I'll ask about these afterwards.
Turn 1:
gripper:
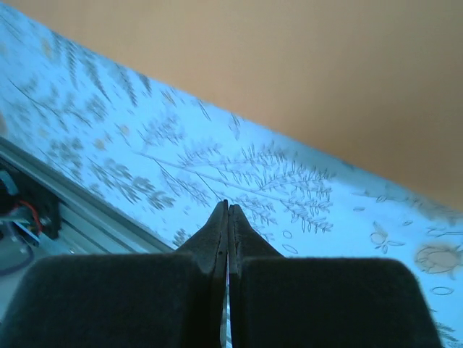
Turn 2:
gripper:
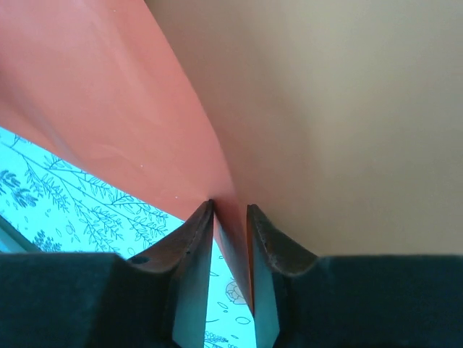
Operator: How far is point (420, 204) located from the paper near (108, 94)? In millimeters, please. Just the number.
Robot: 175
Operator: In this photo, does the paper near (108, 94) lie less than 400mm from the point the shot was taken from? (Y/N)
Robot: Y
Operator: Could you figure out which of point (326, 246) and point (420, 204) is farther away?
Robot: point (326, 246)
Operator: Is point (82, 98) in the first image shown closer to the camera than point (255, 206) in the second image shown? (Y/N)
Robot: N
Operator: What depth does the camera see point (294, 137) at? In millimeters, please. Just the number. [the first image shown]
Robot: 166
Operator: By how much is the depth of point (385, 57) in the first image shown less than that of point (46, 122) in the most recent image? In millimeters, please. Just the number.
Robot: 64
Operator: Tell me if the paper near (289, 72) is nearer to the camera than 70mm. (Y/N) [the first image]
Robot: N
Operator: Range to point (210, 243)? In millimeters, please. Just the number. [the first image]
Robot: 90
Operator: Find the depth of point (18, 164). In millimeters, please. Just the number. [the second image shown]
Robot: 230
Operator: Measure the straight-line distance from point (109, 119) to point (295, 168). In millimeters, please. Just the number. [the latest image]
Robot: 116
